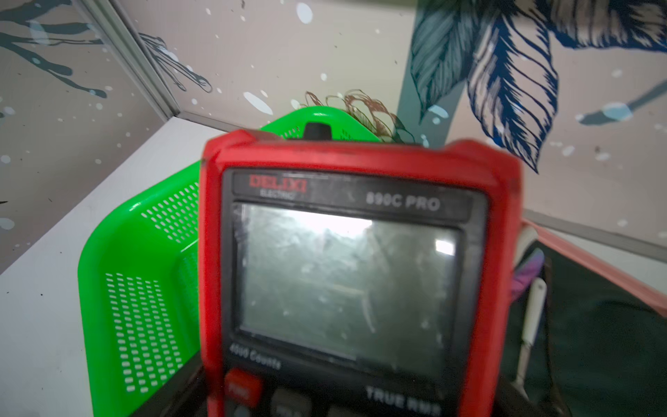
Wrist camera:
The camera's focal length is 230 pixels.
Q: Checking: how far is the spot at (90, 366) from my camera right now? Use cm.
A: approx. 20.8 centimeters
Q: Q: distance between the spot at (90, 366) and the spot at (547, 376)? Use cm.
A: approx. 45.1 centimeters
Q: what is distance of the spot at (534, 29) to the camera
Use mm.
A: approx. 253 millimeters
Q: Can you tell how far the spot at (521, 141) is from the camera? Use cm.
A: approx. 34.0 centimeters
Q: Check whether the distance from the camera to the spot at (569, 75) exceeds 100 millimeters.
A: yes
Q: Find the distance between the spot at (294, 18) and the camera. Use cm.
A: approx. 33.8 centimeters
